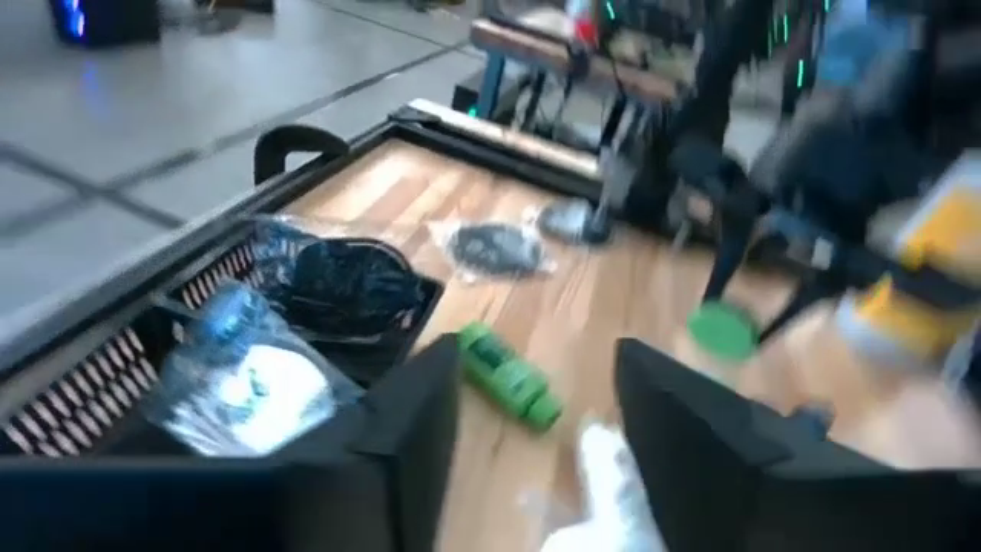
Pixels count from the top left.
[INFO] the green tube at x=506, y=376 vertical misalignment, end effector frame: down 13.9 cm
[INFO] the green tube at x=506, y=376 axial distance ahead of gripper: 22.6 cm
